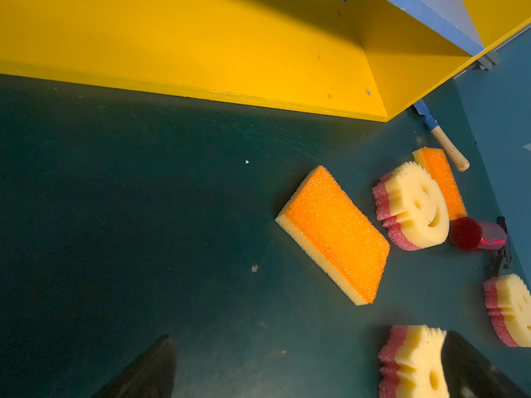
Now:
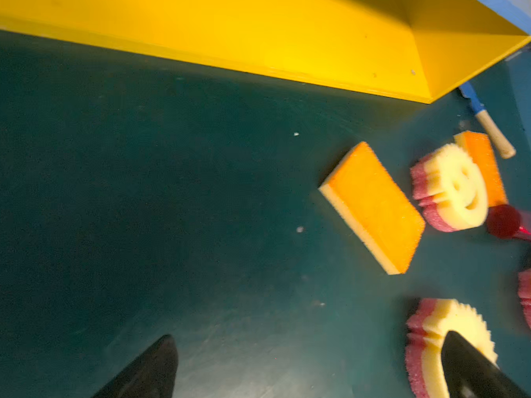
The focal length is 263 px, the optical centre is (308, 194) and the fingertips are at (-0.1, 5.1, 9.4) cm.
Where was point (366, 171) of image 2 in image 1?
[325, 197]
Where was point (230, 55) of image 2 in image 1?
[168, 79]
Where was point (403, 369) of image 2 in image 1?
out of view
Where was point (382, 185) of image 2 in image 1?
[343, 210]
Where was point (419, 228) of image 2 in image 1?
[384, 251]
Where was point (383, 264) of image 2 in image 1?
[349, 294]
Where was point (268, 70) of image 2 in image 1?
[213, 94]
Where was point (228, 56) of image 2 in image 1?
[166, 81]
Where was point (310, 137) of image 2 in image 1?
[263, 164]
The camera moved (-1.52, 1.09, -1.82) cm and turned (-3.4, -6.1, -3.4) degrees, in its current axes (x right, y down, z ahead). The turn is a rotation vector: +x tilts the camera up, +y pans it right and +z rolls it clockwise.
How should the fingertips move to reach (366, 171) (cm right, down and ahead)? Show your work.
Match in image 1: (325, 197)
Lens distortion: small
With the camera's turn undone = (325, 197) rotated by (3.4, 6.1, 3.4) degrees = (354, 183)
Shift in x = 354 − 366 = -12 px
Pixels from centre = 354 − 308 = 46 px
Depth = (focal length × move right − pixels from centre × move ahead) / shift = (263 × (-1.52) − 46 × (-1.82)) / (-12) = (-399.76 − (-83.72)) / (-12) = -316.04 / (-12) = 26.3 cm
Right of the camera ≈ 5.8 cm
Down from the camera ≈ -2.1 cm
Offset = (right, down, depth) − fingertips = (5.8, -2.1, 26.3) − (-0.1, 5.1, 9.4) = (5.9, -7.2, 16.9) cm
If I closed now, would that point be between the fingertips? no
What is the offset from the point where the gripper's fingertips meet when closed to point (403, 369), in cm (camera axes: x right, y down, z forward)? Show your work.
Match in image 1: out of view, so can't triangulate
Depth by eye ≈ 25.8 cm
Right of the camera ≈ 9.4 cm
Down from the camera ≈ 15.8 cm
Offset = (right, down, depth) − fingertips = (9.4, 15.8, 25.8) − (-0.1, 5.1, 9.4) = (9.5, 10.7, 16.4) cm
If I closed now, would that point be between the fingertips? no
